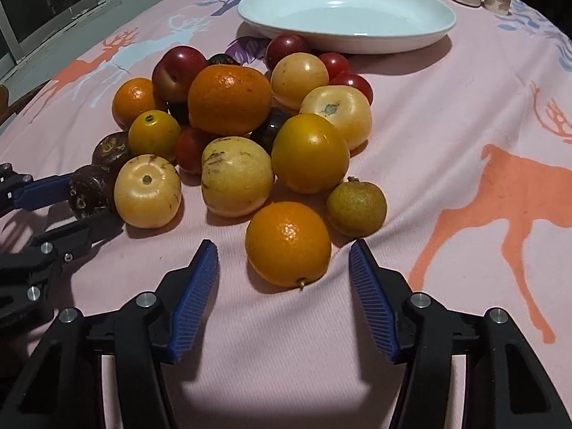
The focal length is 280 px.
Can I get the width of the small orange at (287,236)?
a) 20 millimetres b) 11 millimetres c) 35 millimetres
c

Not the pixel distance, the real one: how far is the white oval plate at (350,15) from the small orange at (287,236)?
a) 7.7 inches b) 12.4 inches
b

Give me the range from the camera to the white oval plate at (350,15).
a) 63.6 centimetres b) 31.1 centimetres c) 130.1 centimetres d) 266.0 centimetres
b

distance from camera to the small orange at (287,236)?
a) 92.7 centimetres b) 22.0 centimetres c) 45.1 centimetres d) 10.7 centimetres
d

